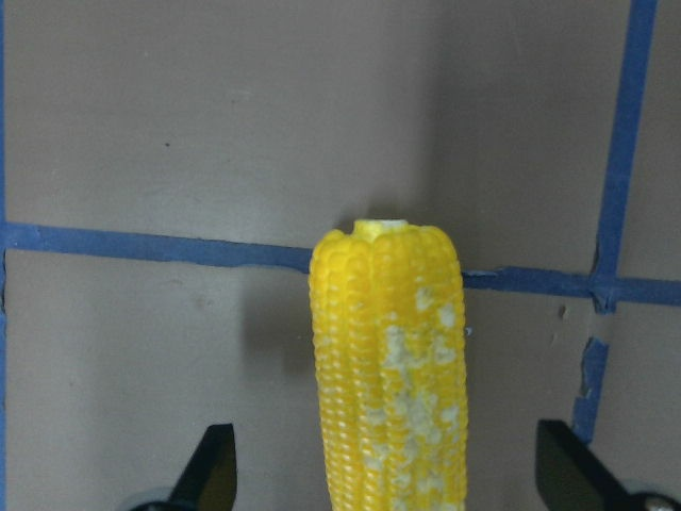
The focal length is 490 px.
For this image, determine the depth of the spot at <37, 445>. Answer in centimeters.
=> Around 20.1 cm
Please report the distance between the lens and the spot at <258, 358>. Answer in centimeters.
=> Around 19.7 cm
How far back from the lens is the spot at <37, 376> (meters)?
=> Around 0.196 m
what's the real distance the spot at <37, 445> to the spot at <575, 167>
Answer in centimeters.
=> Around 24.1 cm
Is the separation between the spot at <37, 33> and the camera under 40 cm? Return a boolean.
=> True
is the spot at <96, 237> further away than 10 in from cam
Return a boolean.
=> False
